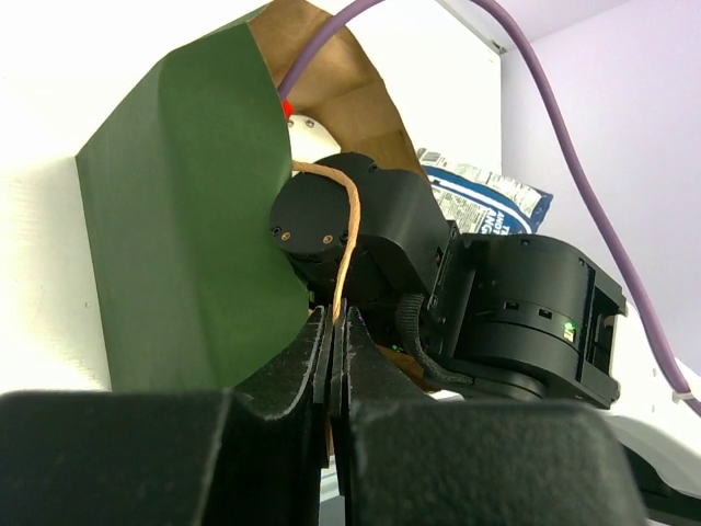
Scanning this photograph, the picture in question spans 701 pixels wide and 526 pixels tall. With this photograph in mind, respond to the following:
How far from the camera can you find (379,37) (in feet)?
2.106

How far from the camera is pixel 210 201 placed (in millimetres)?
203

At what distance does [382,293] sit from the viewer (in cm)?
19.9

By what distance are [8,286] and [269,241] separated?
0.847ft

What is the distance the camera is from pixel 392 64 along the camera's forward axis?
0.661 metres

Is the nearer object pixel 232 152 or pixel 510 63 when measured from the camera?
pixel 232 152

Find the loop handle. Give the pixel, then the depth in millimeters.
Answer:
[353, 235], 161 millimeters

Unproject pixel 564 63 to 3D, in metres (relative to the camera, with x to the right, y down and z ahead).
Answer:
(0.428, -0.421, 0.874)

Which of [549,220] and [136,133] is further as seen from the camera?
[549,220]

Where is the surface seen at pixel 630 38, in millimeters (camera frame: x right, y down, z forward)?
(512, -427, 792)

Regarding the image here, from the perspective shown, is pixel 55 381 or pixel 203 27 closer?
pixel 55 381

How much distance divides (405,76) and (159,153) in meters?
0.557

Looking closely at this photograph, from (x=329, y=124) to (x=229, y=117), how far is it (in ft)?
0.341

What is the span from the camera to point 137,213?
0.856 feet

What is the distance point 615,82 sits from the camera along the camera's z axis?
80.4 cm

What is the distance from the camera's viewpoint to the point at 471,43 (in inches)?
33.04

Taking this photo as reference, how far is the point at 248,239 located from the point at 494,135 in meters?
0.806

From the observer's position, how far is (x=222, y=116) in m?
0.195
